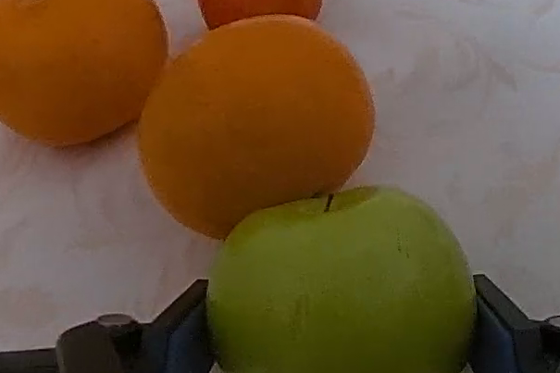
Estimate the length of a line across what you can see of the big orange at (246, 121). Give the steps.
Physical span ~ 5.5 cm
Endpoints: (143, 165), (363, 73)
Apparent span = sqrt((363 - 143)**2 + (165 - 73)**2) = 238 px
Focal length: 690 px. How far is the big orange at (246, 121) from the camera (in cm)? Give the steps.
Depth = focal length * physical span / apparent span = 690 * 5.5 / 238 = 15.9 cm
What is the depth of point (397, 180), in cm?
18.9
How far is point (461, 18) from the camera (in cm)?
22.6
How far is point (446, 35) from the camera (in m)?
0.222
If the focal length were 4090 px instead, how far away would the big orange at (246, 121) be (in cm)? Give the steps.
Depth = focal length * physical span / apparent span = 4090 * 5.5 / 238 = 94.5 cm
